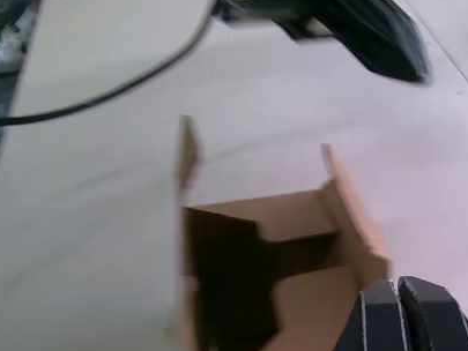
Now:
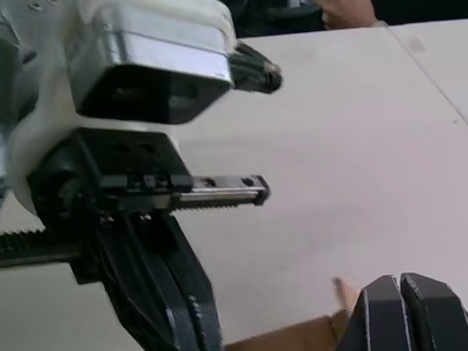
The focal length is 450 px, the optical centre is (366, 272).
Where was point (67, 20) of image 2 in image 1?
out of view
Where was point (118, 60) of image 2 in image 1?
out of view
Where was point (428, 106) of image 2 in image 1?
hidden
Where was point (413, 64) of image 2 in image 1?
out of view
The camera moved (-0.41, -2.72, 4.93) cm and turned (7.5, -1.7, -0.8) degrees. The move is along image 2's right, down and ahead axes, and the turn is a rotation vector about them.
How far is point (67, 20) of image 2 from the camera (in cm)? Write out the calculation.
Same point in image 1: out of view, so can't triangulate
Depth by eye ≈ 13.0 cm
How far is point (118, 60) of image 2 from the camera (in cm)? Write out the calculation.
Same point in image 1: out of view, so can't triangulate
Depth by eye ≈ 11.7 cm
